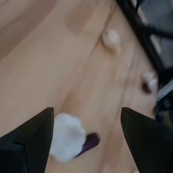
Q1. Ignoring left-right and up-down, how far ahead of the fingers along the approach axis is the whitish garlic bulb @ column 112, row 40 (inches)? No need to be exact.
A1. 11

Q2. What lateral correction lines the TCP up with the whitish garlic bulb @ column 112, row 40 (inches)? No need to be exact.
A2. right 3

